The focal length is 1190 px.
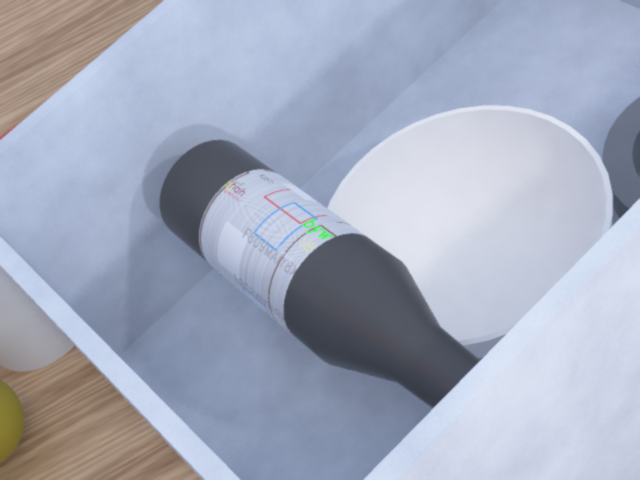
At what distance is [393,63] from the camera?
0.75m

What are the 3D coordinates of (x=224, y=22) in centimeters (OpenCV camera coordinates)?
(-5.2, -11.9, 64.7)

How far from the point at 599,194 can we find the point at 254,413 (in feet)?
0.72

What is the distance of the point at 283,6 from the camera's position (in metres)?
0.67

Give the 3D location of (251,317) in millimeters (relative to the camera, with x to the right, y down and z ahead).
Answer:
(-40, 46, 697)

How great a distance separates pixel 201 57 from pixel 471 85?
0.621 feet

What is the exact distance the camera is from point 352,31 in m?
0.71

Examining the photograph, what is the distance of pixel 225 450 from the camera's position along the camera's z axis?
0.65 meters

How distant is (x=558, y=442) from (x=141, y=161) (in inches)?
11.47

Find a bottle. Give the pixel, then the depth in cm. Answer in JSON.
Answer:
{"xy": [310, 270], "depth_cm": 54.8}

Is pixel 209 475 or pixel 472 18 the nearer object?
pixel 209 475

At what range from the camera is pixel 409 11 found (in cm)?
73.5

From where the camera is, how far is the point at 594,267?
435 mm

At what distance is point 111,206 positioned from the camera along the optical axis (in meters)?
0.66

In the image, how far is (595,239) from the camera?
2.011 ft

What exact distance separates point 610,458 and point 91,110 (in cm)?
31.2

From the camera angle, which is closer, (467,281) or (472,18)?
(467,281)

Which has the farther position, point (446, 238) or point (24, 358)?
point (24, 358)
